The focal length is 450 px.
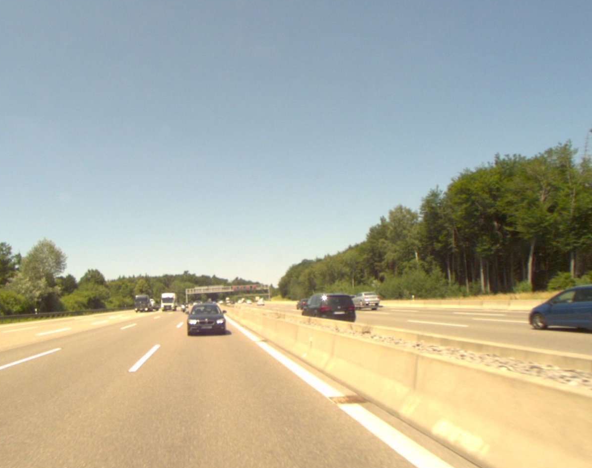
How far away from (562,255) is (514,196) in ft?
49.2

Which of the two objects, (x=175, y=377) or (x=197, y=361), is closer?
(x=175, y=377)

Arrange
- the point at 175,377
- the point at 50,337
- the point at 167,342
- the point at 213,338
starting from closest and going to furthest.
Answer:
1. the point at 175,377
2. the point at 167,342
3. the point at 213,338
4. the point at 50,337

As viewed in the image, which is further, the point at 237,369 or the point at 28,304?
the point at 28,304

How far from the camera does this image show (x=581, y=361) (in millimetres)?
11328

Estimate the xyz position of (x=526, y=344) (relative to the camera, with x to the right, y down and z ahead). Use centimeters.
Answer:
(660, 346, 1491)

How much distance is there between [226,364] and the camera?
11189 mm

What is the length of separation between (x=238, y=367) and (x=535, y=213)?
3057 inches

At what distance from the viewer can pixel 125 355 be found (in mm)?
12849

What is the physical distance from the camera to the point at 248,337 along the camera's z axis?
1890 centimetres

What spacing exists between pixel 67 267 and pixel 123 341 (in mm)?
51773

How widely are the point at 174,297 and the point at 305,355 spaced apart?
69.2 m

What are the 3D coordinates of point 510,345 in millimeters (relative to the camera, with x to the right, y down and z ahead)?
(6049, 3427, 14590)

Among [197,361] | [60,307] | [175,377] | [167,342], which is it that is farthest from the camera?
[60,307]

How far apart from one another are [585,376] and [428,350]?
11.7 feet

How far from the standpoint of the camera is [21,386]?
26.2 ft

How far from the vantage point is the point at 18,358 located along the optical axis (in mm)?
12416

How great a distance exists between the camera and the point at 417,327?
2254 centimetres

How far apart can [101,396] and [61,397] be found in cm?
76

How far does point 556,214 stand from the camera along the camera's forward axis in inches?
3059

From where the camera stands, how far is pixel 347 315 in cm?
1859

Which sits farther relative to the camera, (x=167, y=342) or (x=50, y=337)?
(x=50, y=337)

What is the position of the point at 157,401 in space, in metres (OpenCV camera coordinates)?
(-2.33, 2.79, 6.87)
